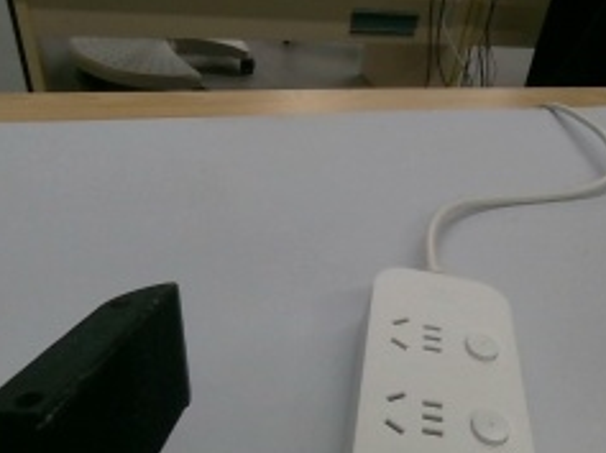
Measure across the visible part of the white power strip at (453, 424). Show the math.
Physical span ~ 6.7 cm
Endpoints: (356, 424), (528, 424)
Span in pixels = 528 - 356 = 172 px
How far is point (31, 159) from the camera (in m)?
0.350
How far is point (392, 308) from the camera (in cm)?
25.1
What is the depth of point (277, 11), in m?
1.447
